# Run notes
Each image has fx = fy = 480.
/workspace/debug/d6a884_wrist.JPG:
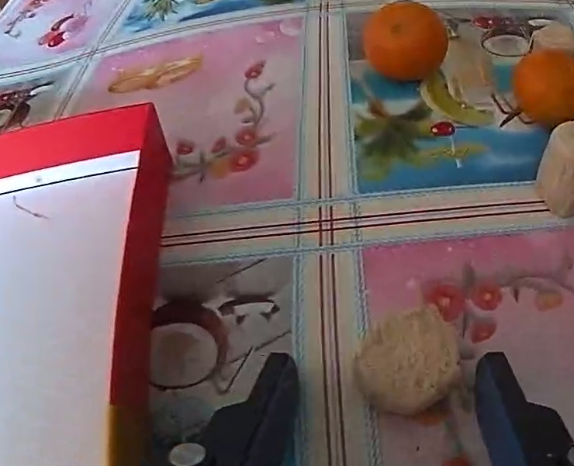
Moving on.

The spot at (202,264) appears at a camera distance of 6.3 in.
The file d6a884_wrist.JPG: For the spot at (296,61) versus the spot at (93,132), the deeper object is the spot at (296,61).
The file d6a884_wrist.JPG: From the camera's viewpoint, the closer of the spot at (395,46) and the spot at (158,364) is the spot at (158,364).
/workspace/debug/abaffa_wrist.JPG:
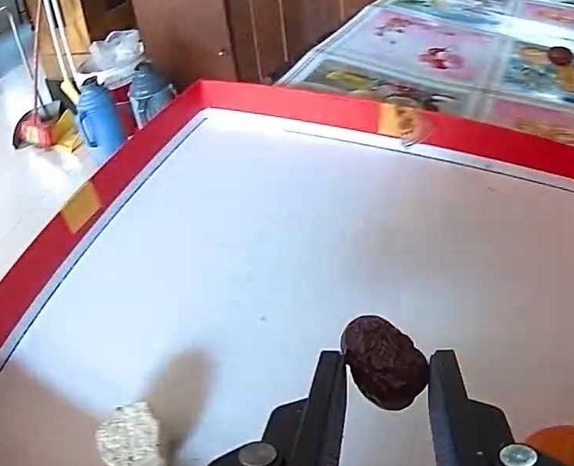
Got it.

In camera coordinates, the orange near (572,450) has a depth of 4.5 in.
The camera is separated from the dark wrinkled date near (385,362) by 4.4 in.
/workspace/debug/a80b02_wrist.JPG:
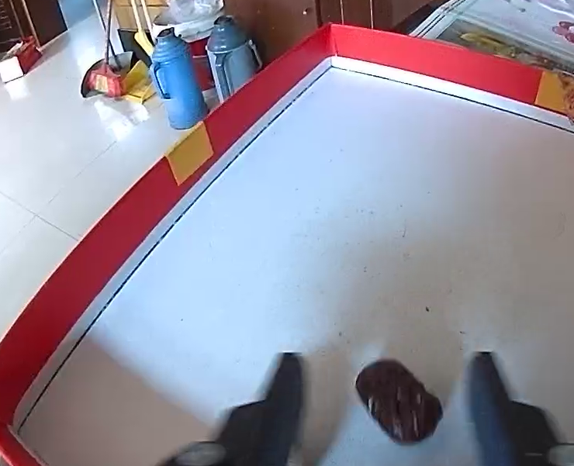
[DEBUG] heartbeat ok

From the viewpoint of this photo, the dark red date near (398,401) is 5.2 in away.
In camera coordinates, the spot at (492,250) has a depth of 6.7 in.
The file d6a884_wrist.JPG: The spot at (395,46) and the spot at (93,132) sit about 4.9 in from each other.
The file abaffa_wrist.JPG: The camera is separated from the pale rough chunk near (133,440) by 5.8 in.
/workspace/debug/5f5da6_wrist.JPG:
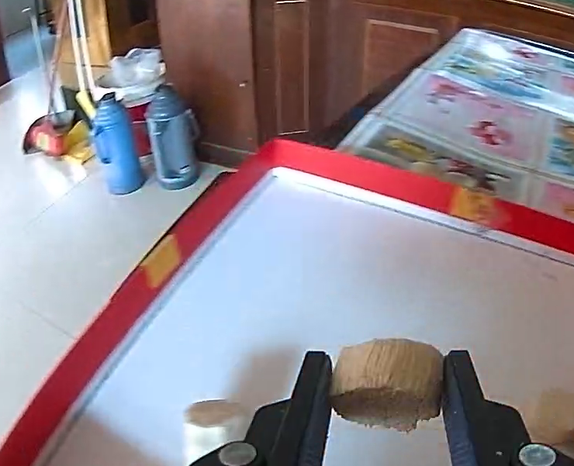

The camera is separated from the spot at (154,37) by 79.3 in.
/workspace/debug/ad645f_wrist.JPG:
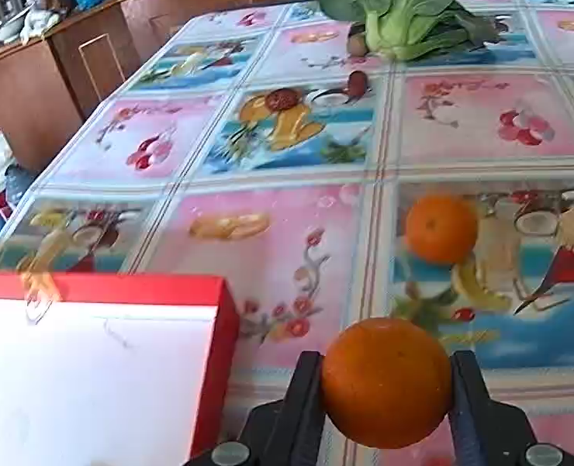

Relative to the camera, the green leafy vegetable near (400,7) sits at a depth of 14.8 in.
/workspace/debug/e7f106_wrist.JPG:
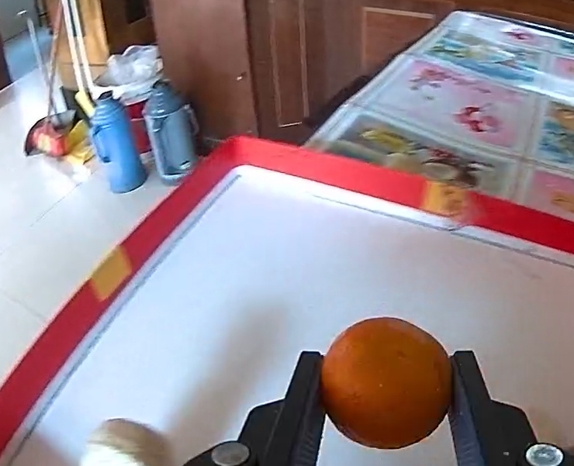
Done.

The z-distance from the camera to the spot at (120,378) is 8.0 in.
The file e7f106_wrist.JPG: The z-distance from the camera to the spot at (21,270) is 57.2 in.
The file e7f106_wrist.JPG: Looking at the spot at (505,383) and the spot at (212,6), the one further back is the spot at (212,6).
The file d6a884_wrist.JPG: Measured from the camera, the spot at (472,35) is 8.3 in away.
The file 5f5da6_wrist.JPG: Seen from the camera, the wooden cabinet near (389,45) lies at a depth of 54.6 in.
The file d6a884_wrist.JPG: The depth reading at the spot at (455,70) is 7.7 in.
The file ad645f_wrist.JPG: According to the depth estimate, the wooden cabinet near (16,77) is 52.6 in from the camera.
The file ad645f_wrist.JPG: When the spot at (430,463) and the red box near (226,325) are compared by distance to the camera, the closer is the spot at (430,463).
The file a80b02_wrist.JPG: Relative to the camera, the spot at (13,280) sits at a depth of 52.9 in.
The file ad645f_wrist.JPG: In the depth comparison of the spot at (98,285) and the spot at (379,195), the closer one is the spot at (98,285).
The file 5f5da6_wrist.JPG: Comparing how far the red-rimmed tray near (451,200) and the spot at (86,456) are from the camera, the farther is the red-rimmed tray near (451,200).
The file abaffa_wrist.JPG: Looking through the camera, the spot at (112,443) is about 5.8 in away.
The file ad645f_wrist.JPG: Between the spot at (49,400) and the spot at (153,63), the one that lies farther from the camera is the spot at (153,63).
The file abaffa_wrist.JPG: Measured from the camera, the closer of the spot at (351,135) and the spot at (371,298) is the spot at (371,298).
